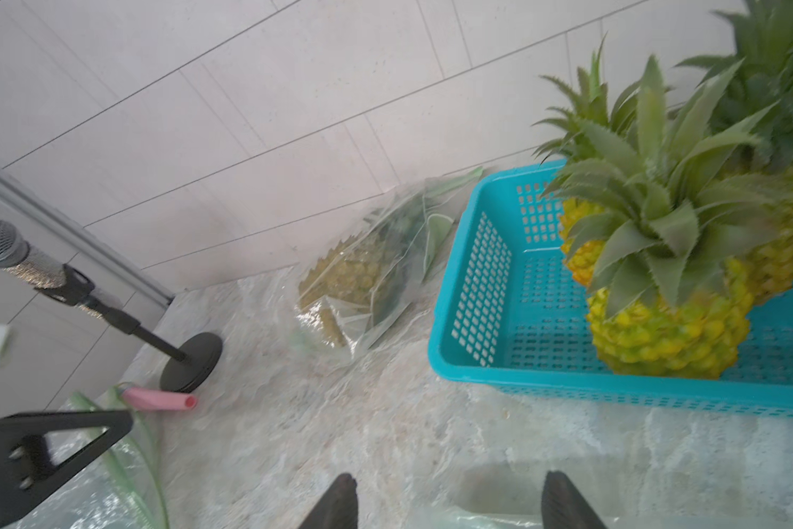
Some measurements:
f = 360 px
What's the distance from the claw tips to the teal basket at (479, 276)? No need to be exact.
Answer: 0.33 meters.
is the yellow pineapple at (346, 276) left of the jaws
Yes or no?
Answer: Yes.
How far does the arm still need to advance before the fingertips are even with the yellow pineapple at (346, 276)? No need to be exact.
Answer: 0.32 meters.
